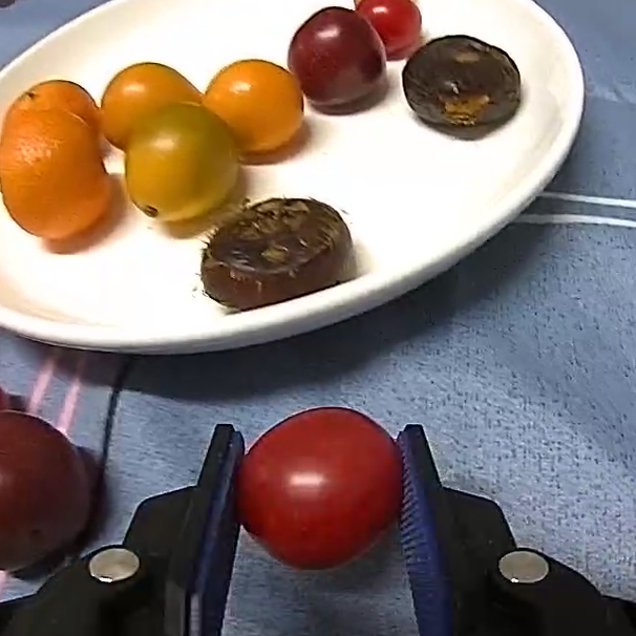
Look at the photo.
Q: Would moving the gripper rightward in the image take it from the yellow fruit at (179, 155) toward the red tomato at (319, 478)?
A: yes
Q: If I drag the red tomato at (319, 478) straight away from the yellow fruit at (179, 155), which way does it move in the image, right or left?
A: right
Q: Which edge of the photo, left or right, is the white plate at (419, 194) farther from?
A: left
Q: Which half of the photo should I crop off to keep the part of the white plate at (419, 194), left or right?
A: left
